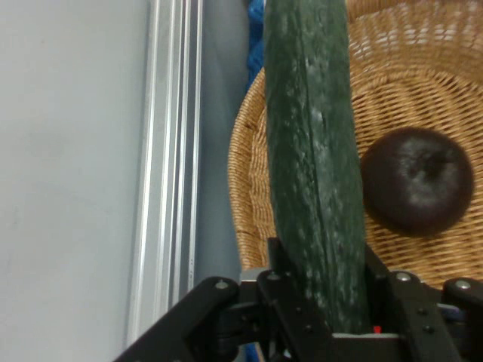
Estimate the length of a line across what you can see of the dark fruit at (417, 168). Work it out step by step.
Physical size ≈ 7.9 cm
Edges: (417, 127), (417, 236)
Size in pixels = 236 − 127 = 109 px
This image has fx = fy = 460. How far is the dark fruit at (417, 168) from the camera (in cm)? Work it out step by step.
Distance from the camera = focal length × physical size / size in pixels = 460 × 7.9 / 109 = 33.3 cm
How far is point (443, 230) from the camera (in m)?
0.33
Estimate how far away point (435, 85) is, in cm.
39.2
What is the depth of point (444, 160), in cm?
31.8
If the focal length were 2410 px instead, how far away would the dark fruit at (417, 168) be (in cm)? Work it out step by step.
Distance from the camera = focal length × physical size / size in pixels = 2410 × 7.9 / 109 = 174.7 cm
